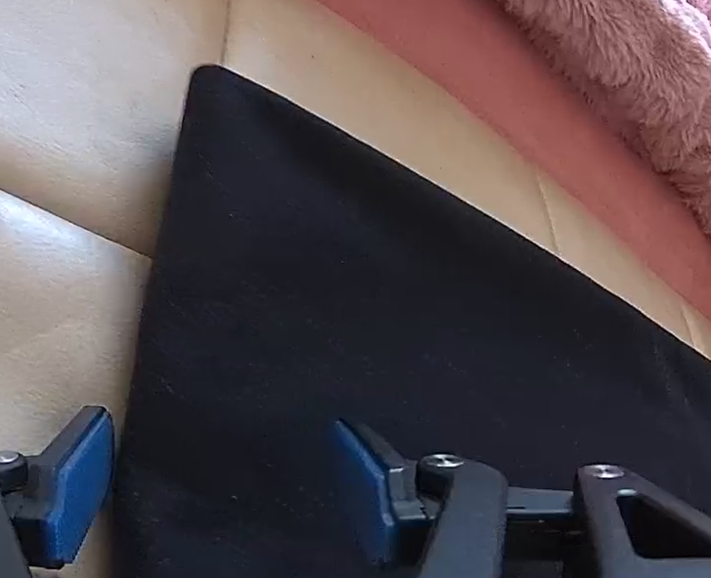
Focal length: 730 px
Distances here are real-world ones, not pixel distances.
The point at (385, 185) lies at a distance from the point at (164, 57) of about 8.5 cm.
The point at (45, 159) lies at a distance from the point at (639, 162) of about 46.5 cm.
The point at (505, 198) lies at a distance from the point at (504, 158) of about 3.1 cm.
The camera sees the point at (639, 162) at a depth of 52.7 cm.
As for the point at (45, 159) and the point at (504, 158), the farther away is the point at (504, 158).
Measured from the camera, the farther of the point at (278, 400) and the point at (505, 198) is the point at (505, 198).
The point at (164, 57) appears at a camera distance of 22.8 cm.
